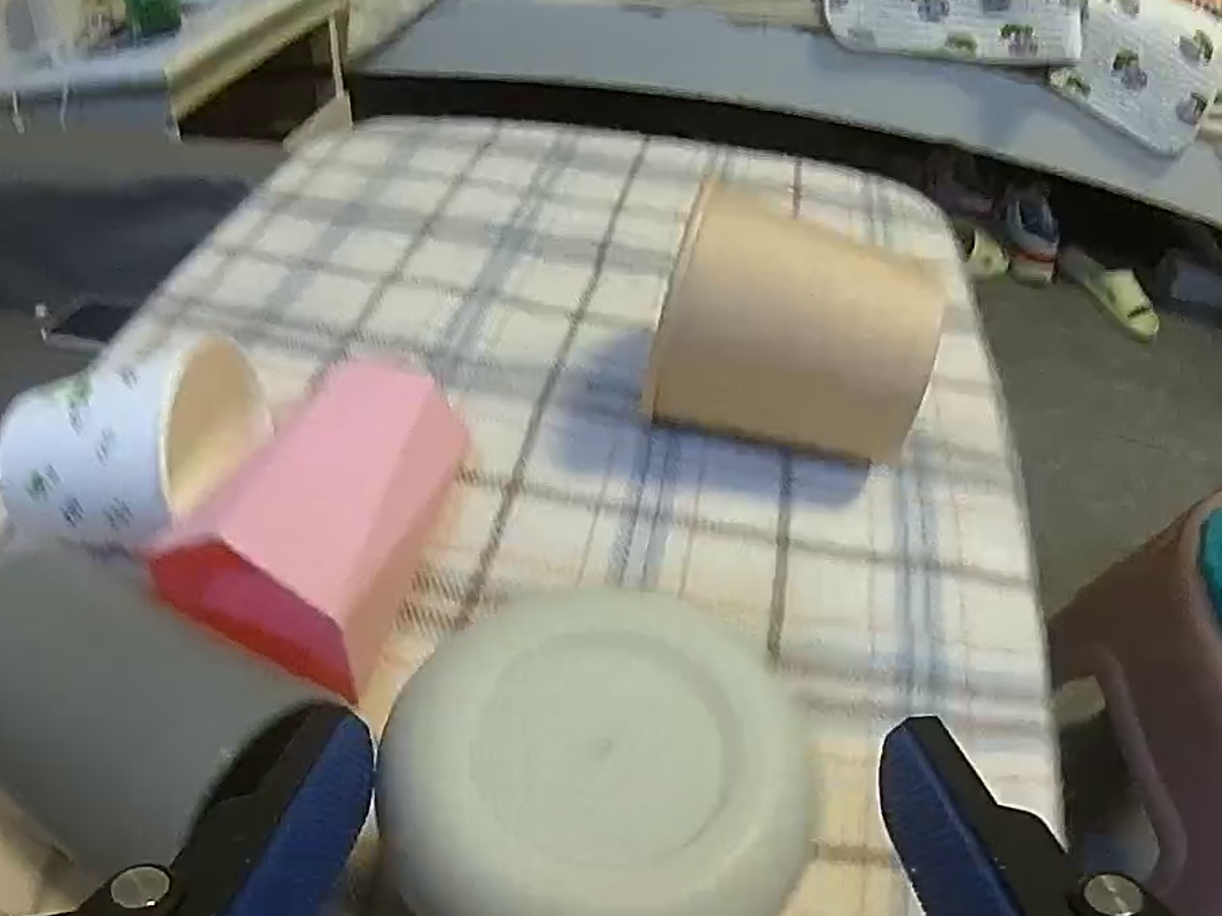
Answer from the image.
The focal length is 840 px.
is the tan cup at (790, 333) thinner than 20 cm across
yep
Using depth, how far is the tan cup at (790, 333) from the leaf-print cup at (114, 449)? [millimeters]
205 mm
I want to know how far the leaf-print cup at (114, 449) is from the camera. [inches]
8.1 in
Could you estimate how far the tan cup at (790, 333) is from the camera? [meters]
0.250 m
